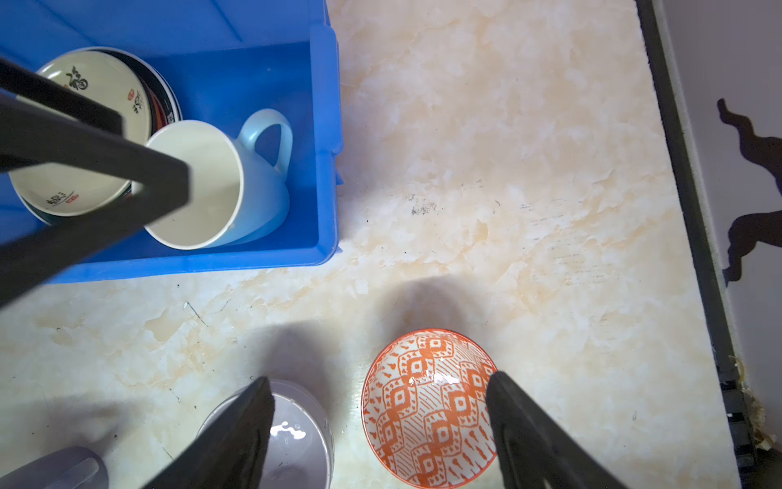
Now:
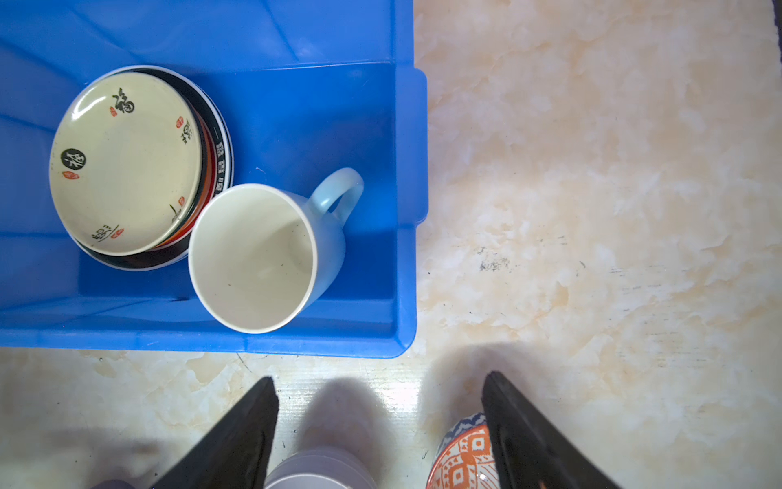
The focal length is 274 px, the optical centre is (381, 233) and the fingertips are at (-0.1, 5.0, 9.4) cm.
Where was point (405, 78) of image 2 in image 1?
[318, 35]
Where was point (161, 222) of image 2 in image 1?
[112, 186]
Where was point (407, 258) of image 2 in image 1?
[323, 177]
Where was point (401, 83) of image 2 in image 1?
[315, 40]
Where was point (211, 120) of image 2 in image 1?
[162, 93]
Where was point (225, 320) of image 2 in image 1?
[165, 240]
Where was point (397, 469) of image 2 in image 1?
[347, 401]
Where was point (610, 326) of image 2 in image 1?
[524, 253]
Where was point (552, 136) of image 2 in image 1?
[465, 96]
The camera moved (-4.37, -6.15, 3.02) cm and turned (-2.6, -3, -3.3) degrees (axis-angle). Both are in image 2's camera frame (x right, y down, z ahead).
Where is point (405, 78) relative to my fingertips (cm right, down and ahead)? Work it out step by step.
Same point in image 1: (318, 35)
Lens distortion: small, but non-square pixels can throw off triangulation
Depth by eye: about 17.3 cm
Right of the camera: about 1.5 cm
Down from the camera: about -9.1 cm
From the fingertips = (right, down, depth) - fingertips = (1.5, -9.1, 17.3) - (-0.1, 5.0, 9.4) = (1.6, -14.1, 7.9) cm
Is that point where the fingertips would close? no
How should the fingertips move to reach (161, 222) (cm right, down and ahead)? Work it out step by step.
Same point in image 1: (112, 186)
Lens distortion: small
With the camera's turn undone = (112, 186) rotated by (2.6, 3, 3.3) degrees = (140, 161)
Parallax in y = 161 - 222 = -61 px
Pixels from centre = 161 - 233 = -72 px
Depth = (focal length * move down - pixels from centre * move ahead) / parallax = (274 * (-6.15) - (-72) * 3.02) / (-61) = (-1685.1 - (-217.44)) / (-61) = -1467.66 / (-61) = 24.1 cm
Right of the camera: about -19.3 cm
Down from the camera: about -0.8 cm
From the fingertips = (right, down, depth) - fingertips = (-19.3, -0.8, 24.1) - (-0.1, 5.0, 9.4) = (-19.2, -5.8, 14.7) cm
Is that point where the fingertips would close? no
